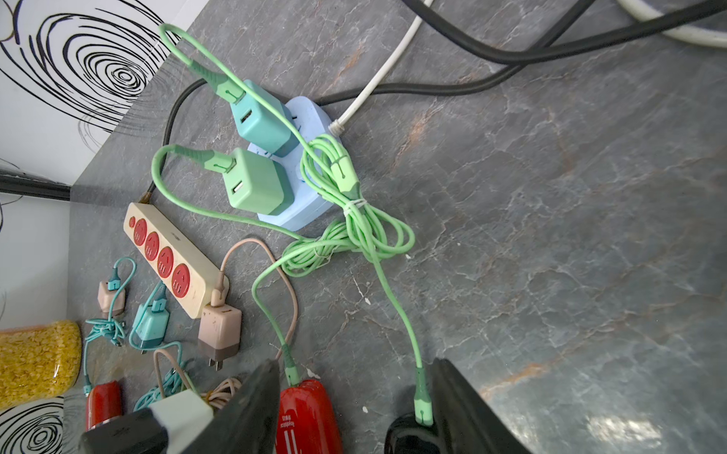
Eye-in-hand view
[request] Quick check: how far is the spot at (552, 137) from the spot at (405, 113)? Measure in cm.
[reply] 10.2
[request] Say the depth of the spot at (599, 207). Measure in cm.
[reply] 14.8
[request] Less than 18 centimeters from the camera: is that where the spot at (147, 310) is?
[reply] no
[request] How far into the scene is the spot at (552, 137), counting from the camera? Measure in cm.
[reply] 16.2
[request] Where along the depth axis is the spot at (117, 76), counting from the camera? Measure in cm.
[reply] 48.5
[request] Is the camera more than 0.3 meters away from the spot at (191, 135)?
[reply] yes
